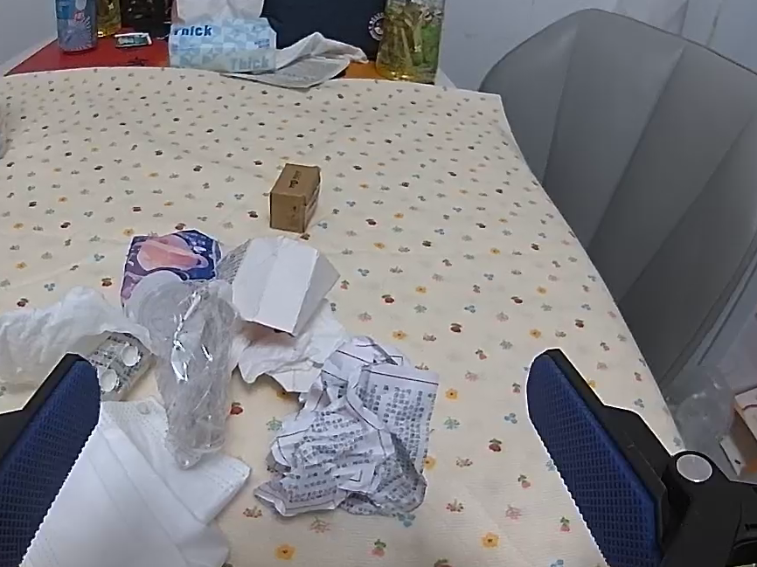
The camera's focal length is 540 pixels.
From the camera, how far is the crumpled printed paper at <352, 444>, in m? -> Approximately 0.188 m.
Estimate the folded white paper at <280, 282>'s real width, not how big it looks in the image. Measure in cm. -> Approximately 4.7 cm.
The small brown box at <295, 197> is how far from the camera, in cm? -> Approximately 37.5 cm.
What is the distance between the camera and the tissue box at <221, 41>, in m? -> Approximately 0.656 m.
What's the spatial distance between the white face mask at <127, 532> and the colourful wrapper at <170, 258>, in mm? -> Approximately 174 mm.
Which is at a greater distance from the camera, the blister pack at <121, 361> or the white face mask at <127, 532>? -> The blister pack.
